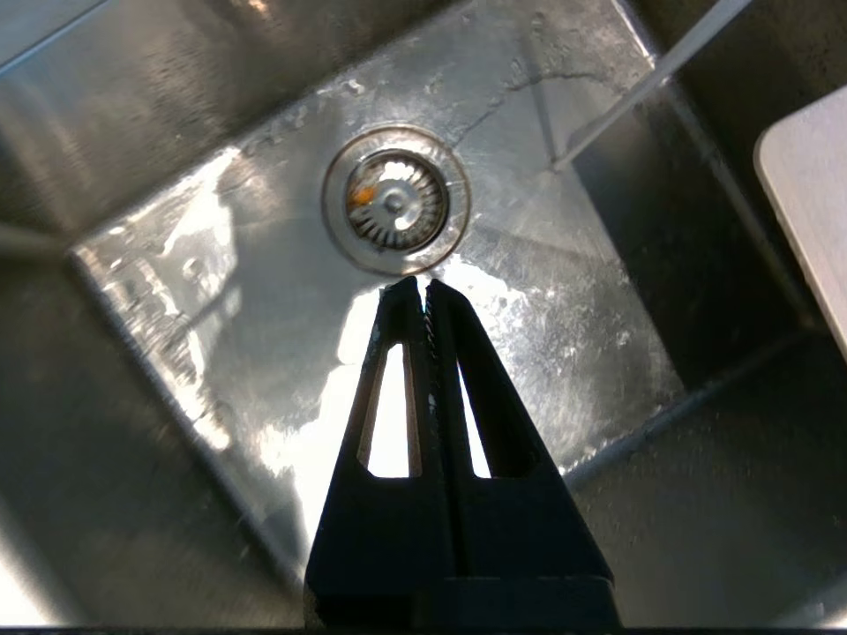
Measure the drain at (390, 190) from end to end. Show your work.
True size ≈ 11.5 cm
Edges: (363, 135), (429, 266)
Apparent size = √((429 − 363)² + (266 − 135)²) = 147 px
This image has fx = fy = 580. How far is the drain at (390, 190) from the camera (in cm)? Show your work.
Distance from the camera = focal length × true size / apparent size = 580 × 11.5 / 147 = 45.4 cm
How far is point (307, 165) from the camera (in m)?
0.449
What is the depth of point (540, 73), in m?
0.455
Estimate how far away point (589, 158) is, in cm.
46.2
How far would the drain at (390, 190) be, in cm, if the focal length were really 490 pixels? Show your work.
Distance from the camera = focal length × true size / apparent size = 490 × 11.5 / 147 = 38.3 cm
